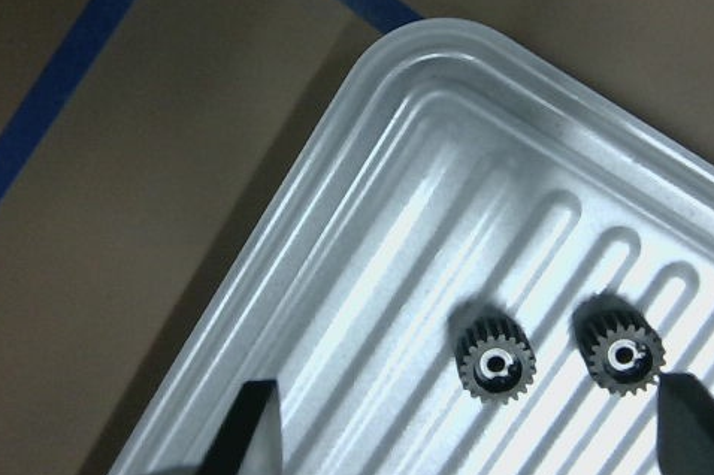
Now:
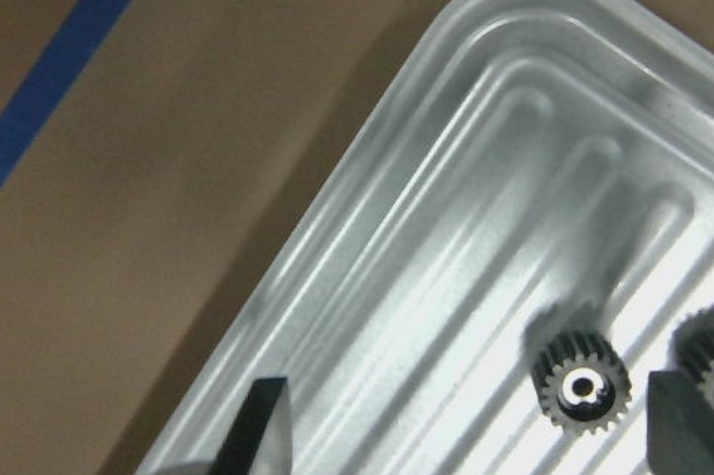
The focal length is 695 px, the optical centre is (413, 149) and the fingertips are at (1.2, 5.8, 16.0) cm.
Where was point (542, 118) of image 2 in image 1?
[452, 140]
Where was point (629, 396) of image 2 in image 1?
[534, 369]
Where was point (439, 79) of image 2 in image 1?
[365, 111]
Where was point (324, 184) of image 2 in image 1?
[270, 203]
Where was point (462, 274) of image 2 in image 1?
[392, 273]
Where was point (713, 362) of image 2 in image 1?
[601, 337]
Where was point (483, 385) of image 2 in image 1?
[415, 367]
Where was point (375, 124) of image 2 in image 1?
[311, 151]
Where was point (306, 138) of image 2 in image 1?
[254, 164]
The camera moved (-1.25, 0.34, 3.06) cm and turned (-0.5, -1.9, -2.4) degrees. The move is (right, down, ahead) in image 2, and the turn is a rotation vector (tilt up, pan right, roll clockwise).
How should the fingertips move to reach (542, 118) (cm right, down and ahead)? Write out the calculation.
Match in image 1: (452, 140)
Lens distortion: small
Corrected for the turn = (452, 140) rotated by (0.5, 1.9, 2.4) degrees = (476, 136)
Disparity in x = 476 - 542 = -66 px
Pixels from centre = 476 - 413 = 63 px
Depth = (focal length · move right - pixels from centre · move ahead) / disparity = (695 · (-1.25) - 63 · 3.06) / (-66) = (-868.75 - 192.78) / (-66) = -1061.53 / (-66) = 16.1 cm
Right of the camera = (x - centre x) · depth / focal length = (542 - 413) · 16.1 / 695 = 3.0 cm
Down from the camera = (y - centre y) · depth / focal length = (118 - 149) · 16.1 / 695 = -0.7 cm
Offset = (right, down, depth) - fingertips = (3.0, -0.7, 16.1) - (1.2, 5.8, 16.0) = (1.8, -6.5, 0.1) cm
Is that point where the fingertips would close? no
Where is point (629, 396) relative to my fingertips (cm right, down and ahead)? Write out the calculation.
Match in image 1: (534, 369)
Lens distortion: small
Corrected for the turn = (534, 369) rotated by (0.5, 1.9, 2.4) degrees = (548, 369)
Disparity in x = 548 - 629 = -81 px
Pixels from centre = 548 - 413 = 135 px
Depth = (focal length · move right - pixels from centre · move ahead) / disparity = (695 · (-1.25) - 135 · 3.06) / (-81) = (-868.75 - 413.1) / (-81) = -1281.85 / (-81) = 15.8 cm
Right of the camera = (x - centre x) · depth / focal length = (629 - 413) · 15.8 / 695 = 4.9 cm
Down from the camera = (y - centre y) · depth / focal length = (396 - 149) · 15.8 / 695 = 5.6 cm
Offset = (right, down, depth) - fingertips = (4.9, 5.6, 15.8) - (1.2, 5.8, 16.0) = (3.7, -0.2, -0.2) cm
Is that point where the fingertips would close? maybe
